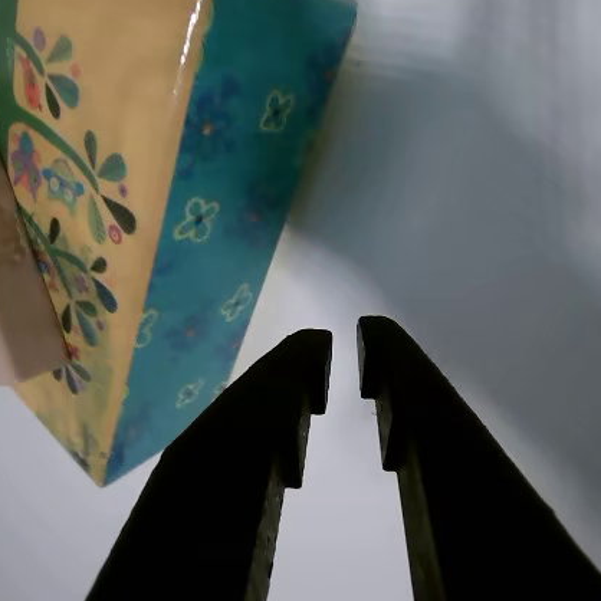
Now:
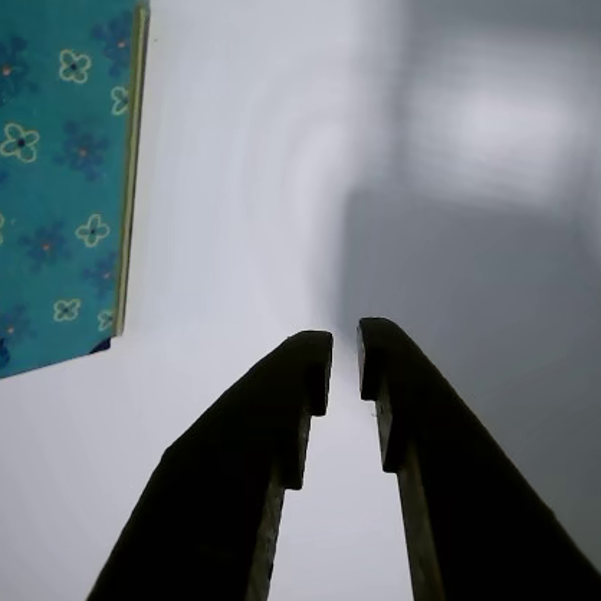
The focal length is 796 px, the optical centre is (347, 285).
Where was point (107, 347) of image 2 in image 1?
hidden
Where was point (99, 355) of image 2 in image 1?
hidden
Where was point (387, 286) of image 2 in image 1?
out of view
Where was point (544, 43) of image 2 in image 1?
out of view
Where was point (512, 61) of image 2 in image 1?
out of view
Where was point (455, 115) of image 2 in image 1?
out of view
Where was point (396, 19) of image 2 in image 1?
out of view
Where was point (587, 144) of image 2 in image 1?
out of view
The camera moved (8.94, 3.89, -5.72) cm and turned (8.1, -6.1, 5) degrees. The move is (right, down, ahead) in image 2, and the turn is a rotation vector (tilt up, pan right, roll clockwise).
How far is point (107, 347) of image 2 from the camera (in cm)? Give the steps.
Same point in image 1: hidden, so can't triangulate
Depth ≈ 26.7 cm
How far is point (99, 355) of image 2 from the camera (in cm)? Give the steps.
Same point in image 1: hidden, so can't triangulate
Depth ≈ 28.3 cm
